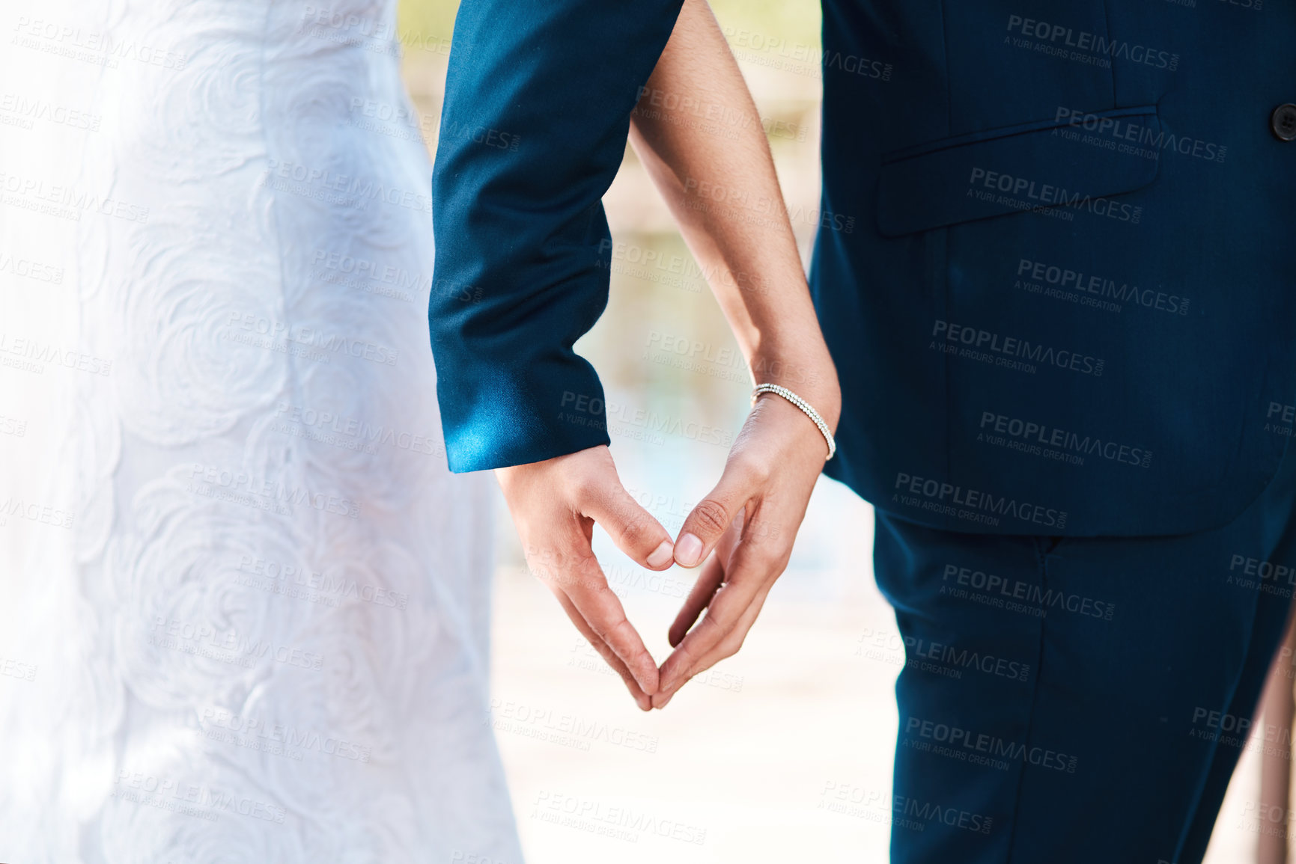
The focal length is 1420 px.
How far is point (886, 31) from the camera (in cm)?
72.6
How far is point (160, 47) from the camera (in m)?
0.698
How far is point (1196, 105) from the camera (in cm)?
69.5
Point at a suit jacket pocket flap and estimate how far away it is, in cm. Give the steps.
Pixel: (1017, 170)
Endpoints: (877, 198), (1157, 139)
Apparent size = √((1157 - 877)² + (198 - 139)²) = 286 px
True size ≈ 14.0 cm
Distance = focal length × true size / apparent size = 1420 × 14.0 / 286 = 69.5 cm
